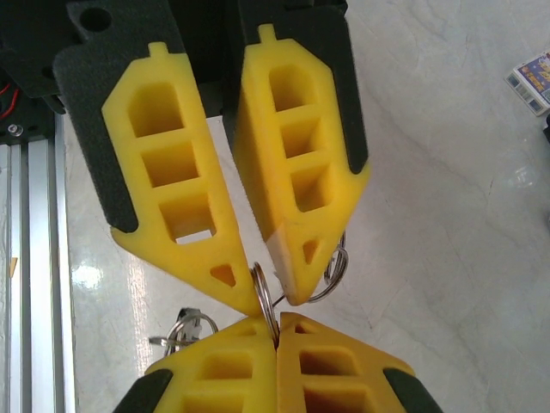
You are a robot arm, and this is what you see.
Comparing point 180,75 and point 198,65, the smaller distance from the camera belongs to point 180,75.
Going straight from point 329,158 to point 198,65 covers 5.3 cm.
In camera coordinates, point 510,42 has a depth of 40.8 cm.
